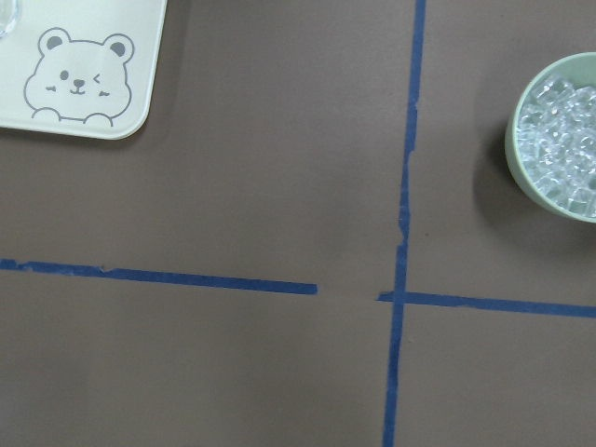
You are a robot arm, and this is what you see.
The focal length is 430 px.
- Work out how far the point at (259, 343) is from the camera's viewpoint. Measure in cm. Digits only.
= 37.9
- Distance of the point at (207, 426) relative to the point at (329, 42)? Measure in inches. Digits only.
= 14.3
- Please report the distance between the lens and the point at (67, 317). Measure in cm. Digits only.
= 38.5
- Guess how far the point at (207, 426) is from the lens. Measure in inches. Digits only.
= 14.7
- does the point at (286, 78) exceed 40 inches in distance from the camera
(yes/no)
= no
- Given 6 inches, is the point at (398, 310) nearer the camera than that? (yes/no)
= no
